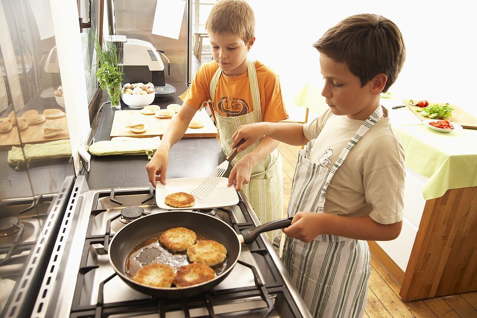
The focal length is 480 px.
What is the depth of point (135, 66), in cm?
220.2
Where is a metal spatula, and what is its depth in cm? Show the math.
Position in the image: (215, 176)
Opposite edges: (197, 198), (244, 139)
Apparent size = √((244 - 197)² + (198 - 139)²) = 75 px
Actual size ≈ 19.8 cm
Distance from the camera = focal length × actual size / apparent size = 480 × 19.8 / 75 = 126.7 cm
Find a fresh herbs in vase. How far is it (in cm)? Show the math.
Position in the image: (109, 70)
Opposite edges: (93, 33), (118, 108)
Apparent size = √((118 - 93)² + (108 - 33)²) = 79 px
Actual size ≈ 32.4 cm
Distance from the camera = focal length × actual size / apparent size = 480 × 32.4 / 79 = 196.9 cm
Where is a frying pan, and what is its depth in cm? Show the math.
Position in the image: (187, 222)
Opposite edges: (109, 255), (291, 223)
Apparent size = √((291 - 109)² + (255 - 223)²) = 185 px
Actual size ≈ 40.5 cm
Distance from the camera = focal length × actual size / apparent size = 480 × 40.5 / 185 = 105.1 cm
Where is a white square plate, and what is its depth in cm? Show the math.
Position in the image: (189, 186)
Opposite edges: (155, 190), (237, 196)
Apparent size = √((237 - 155)² + (196 - 190)²) = 82 px
Actual size ≈ 20.9 cm
Distance from the camera = focal length × actual size / apparent size = 480 × 20.9 / 82 = 122.3 cm
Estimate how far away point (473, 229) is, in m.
1.870
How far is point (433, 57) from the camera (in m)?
2.727
